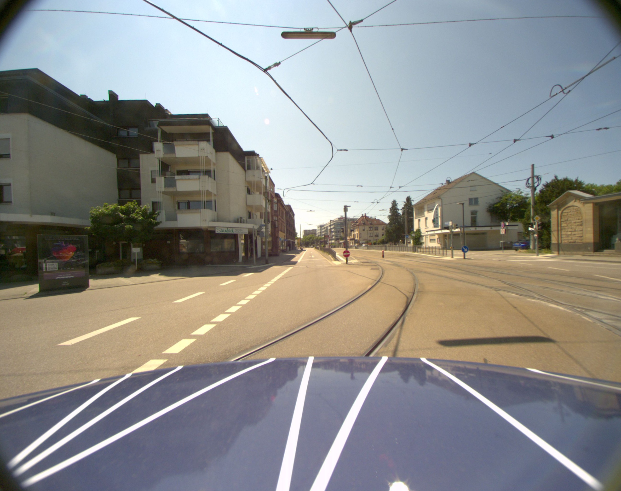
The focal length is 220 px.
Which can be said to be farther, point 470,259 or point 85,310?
point 470,259

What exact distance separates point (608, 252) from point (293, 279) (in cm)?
2316

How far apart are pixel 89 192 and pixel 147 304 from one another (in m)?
16.8

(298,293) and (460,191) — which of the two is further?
(460,191)

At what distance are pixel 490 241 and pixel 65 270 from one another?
46633mm

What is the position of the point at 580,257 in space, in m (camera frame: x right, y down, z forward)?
(19.24, 0.66, 15.58)

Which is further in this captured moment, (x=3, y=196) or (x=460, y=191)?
(x=460, y=191)

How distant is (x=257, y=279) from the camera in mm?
11813

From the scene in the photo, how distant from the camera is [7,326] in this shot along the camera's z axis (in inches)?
209

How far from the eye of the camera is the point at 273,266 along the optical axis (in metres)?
19.9

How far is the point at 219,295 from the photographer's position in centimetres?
792

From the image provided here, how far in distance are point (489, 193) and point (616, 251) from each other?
27471 mm

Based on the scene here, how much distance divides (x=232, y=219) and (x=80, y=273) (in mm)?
11336

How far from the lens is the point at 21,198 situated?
13.4 metres

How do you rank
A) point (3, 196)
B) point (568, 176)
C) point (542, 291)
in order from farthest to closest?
point (568, 176) > point (3, 196) > point (542, 291)

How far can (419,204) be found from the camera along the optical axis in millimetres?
49132

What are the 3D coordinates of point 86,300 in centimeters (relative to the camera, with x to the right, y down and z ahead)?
(-823, 191, 797)

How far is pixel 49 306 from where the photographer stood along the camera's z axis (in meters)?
7.21

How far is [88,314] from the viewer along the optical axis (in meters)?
6.05

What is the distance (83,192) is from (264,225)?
14.8m

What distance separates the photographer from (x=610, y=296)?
5611 mm

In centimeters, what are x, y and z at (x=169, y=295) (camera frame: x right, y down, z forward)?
(-546, 181, 838)

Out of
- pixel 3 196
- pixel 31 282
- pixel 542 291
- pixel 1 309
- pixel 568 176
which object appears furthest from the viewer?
pixel 568 176
